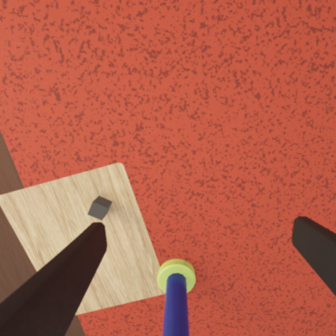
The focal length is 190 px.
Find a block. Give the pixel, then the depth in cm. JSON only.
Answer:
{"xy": [99, 208], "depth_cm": 40.3}

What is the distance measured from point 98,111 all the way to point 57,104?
80 millimetres

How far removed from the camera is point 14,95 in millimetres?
390

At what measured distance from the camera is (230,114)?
0.374 metres

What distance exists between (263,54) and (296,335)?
2.337 ft

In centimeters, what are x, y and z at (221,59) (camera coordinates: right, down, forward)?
(10.0, -20.2, 35.2)

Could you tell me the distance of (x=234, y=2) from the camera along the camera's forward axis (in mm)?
329

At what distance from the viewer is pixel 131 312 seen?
1.667ft

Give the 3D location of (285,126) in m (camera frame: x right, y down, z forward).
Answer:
(0.240, -0.083, 0.374)

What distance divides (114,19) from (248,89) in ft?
0.896

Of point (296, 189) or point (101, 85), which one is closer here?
point (101, 85)

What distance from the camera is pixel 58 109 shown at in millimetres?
392

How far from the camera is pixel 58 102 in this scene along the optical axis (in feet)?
1.274

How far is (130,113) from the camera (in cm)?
38.6

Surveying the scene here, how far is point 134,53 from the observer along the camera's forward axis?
35.9 centimetres

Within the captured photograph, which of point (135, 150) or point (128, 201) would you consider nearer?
point (135, 150)

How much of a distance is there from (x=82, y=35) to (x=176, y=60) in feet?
0.571
